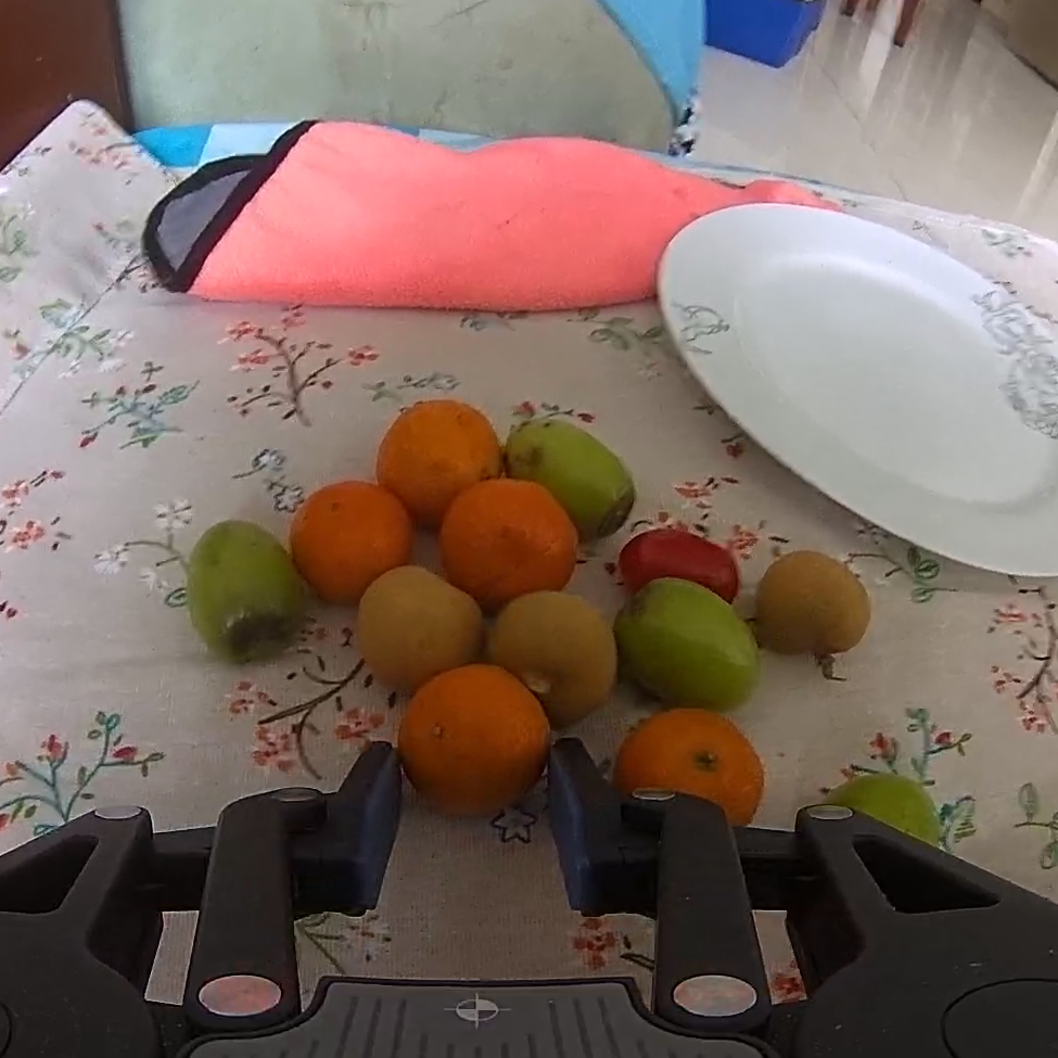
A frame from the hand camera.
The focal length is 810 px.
- breadth of the orange at pixel (475, 737) (centimeters): 3.1
- the pink towel or the orange at pixel (475, 737) in front: orange
- the white plate z-depth (centimeters): 27.6
- dist the white plate at pixel (879, 365) to the pink towel at pixel (355, 213) (centimeters): 20.3
